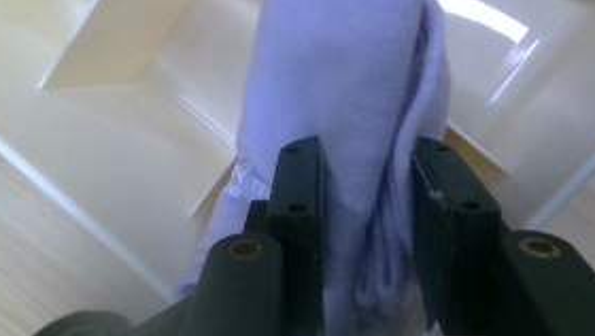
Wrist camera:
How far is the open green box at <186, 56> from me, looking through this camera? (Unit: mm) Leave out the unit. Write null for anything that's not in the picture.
null
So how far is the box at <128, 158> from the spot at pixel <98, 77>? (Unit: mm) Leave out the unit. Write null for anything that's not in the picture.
37
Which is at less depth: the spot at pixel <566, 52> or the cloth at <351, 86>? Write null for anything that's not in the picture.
cloth at <351, 86>
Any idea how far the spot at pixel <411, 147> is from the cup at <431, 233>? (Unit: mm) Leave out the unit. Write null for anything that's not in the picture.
null
